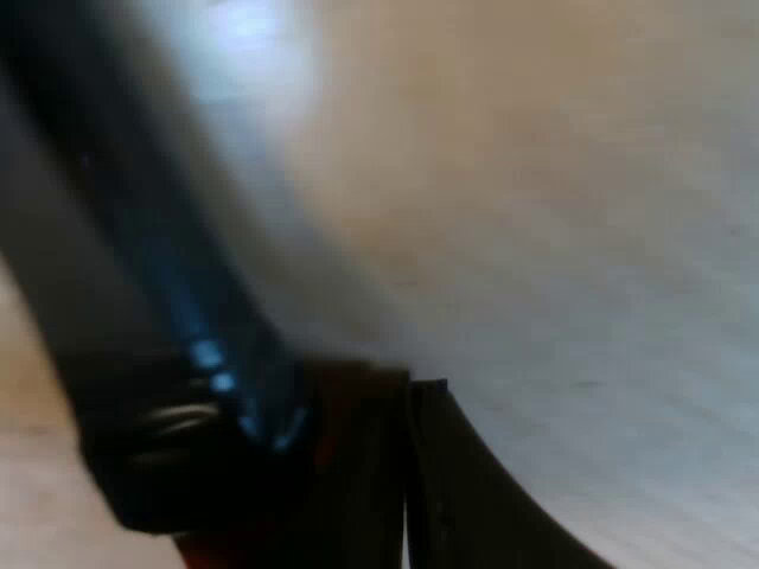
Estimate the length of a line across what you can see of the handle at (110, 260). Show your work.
True span ≈ 2.5 cm
Endpoints: (23, 298), (204, 221)
Span in pixels = √((204 − 23)² + (298 − 221)²) = 197 px
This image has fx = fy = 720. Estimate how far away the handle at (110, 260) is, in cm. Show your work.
Distance = focal length × true span ÷ span in pixels = 720 × 2.5 ÷ 197 = 9.1 cm
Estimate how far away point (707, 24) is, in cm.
9.4
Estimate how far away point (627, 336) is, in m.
0.12
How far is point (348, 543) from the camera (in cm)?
7.1
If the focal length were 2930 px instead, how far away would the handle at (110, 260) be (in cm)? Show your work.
Distance = focal length × true span ÷ span in pixels = 2930 × 2.5 ÷ 197 = 37.2 cm
